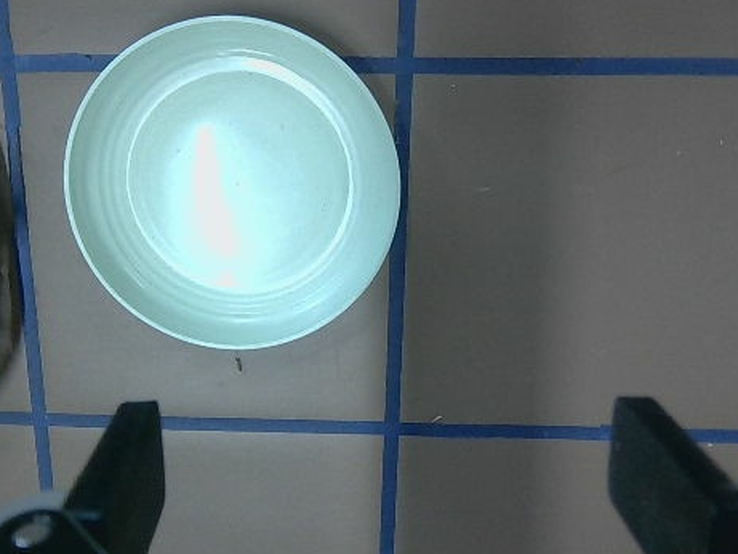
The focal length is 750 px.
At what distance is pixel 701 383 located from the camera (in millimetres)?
497

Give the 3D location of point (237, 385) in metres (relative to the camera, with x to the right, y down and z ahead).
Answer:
(-0.087, 0.071, 0.496)

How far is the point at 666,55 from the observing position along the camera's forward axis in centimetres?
43.5

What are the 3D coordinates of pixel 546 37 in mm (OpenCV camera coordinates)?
(103, -138, 431)

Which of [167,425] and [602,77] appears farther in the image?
[167,425]

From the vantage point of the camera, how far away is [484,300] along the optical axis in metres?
0.479

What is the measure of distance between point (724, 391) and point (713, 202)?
12.6 centimetres

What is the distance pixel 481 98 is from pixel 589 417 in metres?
0.221

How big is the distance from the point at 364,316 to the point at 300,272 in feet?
0.170

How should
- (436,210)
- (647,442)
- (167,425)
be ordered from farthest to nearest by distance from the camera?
(167,425)
(436,210)
(647,442)

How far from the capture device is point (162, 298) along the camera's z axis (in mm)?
457

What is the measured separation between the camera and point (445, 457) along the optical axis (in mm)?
513

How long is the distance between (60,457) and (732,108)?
0.485 meters

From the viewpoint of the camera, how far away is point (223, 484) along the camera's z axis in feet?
1.701

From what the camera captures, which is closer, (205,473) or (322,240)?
(322,240)

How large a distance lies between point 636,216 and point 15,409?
42.3 centimetres

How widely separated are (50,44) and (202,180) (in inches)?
4.74

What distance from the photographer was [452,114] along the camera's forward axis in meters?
0.444

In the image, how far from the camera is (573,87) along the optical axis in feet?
1.443

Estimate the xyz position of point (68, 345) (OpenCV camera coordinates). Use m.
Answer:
(-0.198, 0.045, 0.487)

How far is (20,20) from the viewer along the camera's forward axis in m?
0.425

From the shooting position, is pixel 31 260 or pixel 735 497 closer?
pixel 735 497

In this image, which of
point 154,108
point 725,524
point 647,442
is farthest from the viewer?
point 154,108
